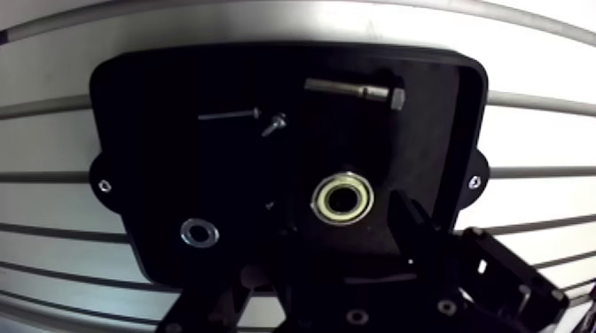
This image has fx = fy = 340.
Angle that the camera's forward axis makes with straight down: 28°
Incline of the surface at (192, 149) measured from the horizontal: 1°
